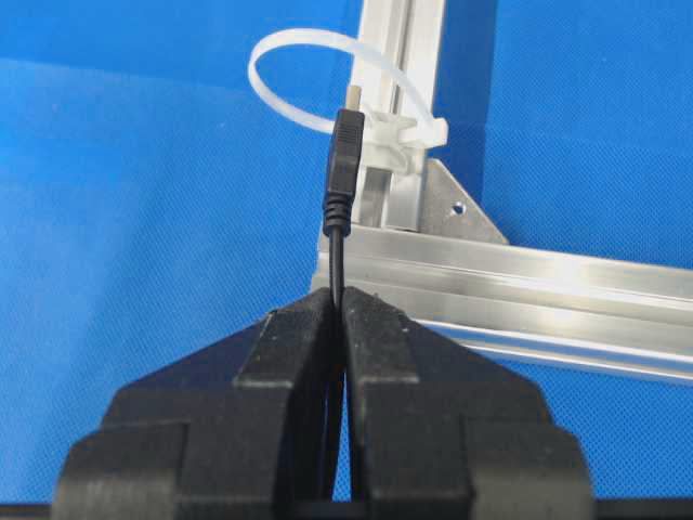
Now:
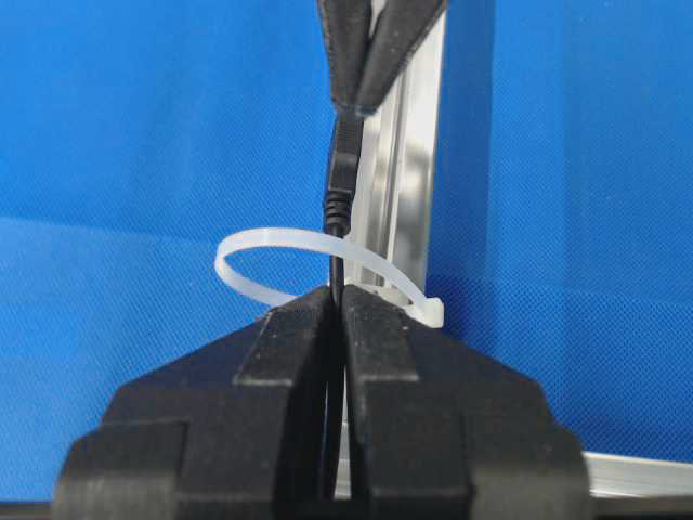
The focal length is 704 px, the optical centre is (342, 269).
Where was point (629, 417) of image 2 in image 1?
[611, 245]
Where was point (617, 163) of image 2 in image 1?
[615, 27]
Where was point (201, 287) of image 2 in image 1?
[229, 127]
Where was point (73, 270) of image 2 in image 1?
[113, 110]
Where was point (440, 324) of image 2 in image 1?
[443, 143]
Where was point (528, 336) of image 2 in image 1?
[524, 175]
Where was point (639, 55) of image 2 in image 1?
out of view
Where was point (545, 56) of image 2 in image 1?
out of view
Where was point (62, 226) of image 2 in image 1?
[102, 72]
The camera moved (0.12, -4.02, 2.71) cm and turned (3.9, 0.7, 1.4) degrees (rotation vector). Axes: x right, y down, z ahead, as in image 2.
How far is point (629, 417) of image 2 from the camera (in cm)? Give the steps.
Same point in image 1: (611, 245)
Lens distortion: small
With the camera's turn undone = (611, 245) rotated by (-3.9, -0.7, -1.4) degrees = (601, 287)
Shift in y = 287 - 417 = -130 px
Pixels from centre = 287 - 269 = 18 px
Depth = (focal length × move down - pixels from centre × move ahead) / shift = (704 × (-4.02) - 18 × 2.71) / (-130) = (-2830.08 - 48.78) / (-130) = -2878.86 / (-130) = 22.1 cm
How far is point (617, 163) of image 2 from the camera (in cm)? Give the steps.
Same point in image 1: (615, 27)
Lens distortion: small
With the camera's turn undone = (615, 27) rotated by (-3.9, -0.7, -1.4) degrees = (594, 74)
Shift in y = 74 - 163 = -89 px
Pixels from centre = 74 - 269 = -195 px
Depth = (focal length × move down - pixels from centre × move ahead) / shift = (704 × (-4.02) - (-195) × 2.71) / (-89) = (-2830.08 - (-528.45)) / (-89) = -2301.63 / (-89) = 25.9 cm
